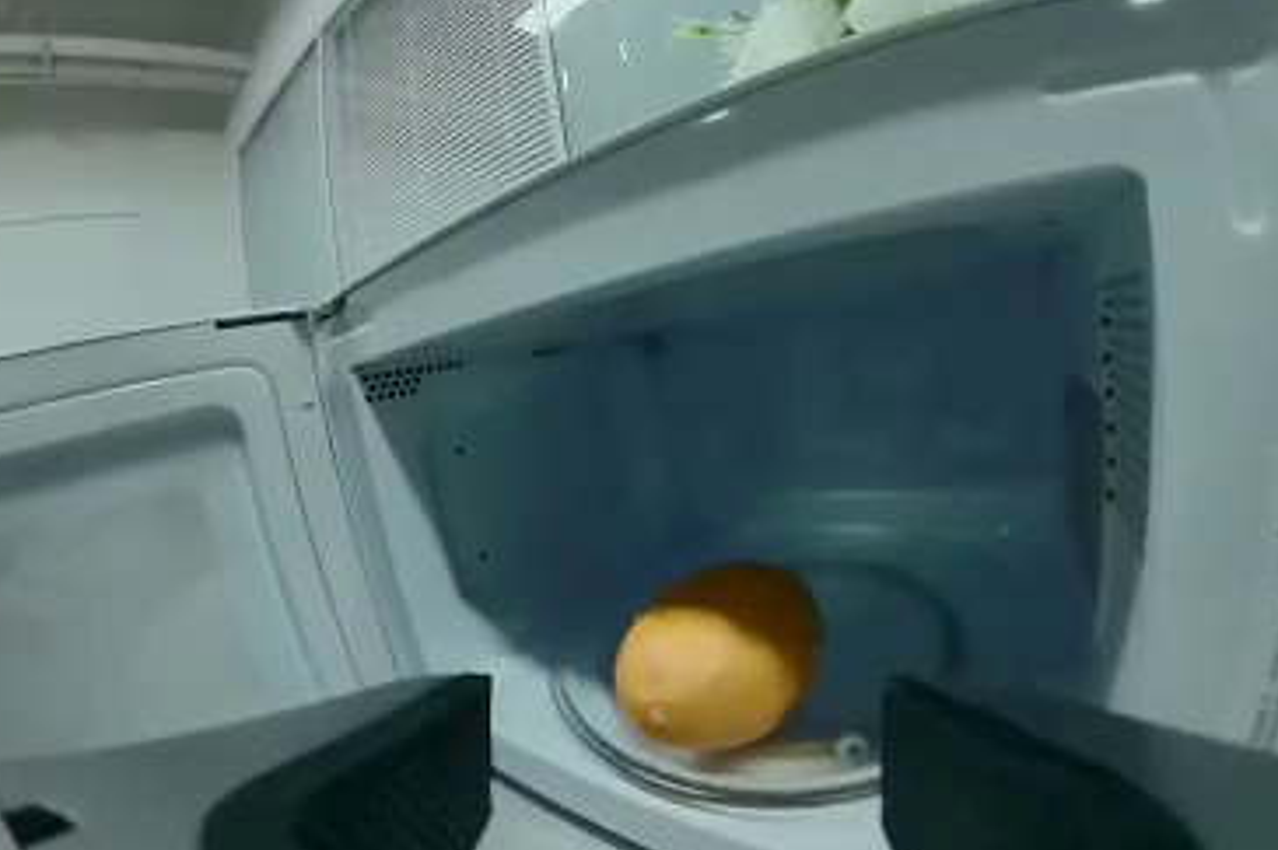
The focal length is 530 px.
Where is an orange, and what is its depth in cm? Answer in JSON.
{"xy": [716, 659], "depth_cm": 16.5}
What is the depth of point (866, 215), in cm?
9.3
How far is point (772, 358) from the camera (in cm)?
39.3
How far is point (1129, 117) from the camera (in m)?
0.063
